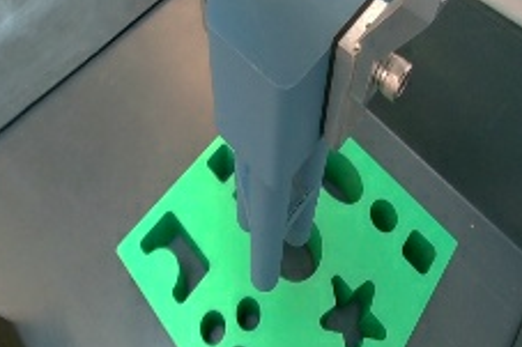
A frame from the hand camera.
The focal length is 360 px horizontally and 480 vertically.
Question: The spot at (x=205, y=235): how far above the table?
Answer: About 4.8 cm

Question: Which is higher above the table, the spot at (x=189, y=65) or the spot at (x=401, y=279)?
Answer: The spot at (x=401, y=279)

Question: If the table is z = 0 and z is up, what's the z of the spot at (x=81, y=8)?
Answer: About 4.1 cm

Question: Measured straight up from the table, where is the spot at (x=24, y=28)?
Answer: About 5.1 cm

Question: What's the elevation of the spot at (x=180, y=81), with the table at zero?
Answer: About 0.0 cm

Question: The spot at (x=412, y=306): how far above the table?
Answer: About 4.8 cm

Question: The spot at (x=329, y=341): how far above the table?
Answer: About 4.9 cm

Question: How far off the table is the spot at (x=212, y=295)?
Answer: About 4.8 cm

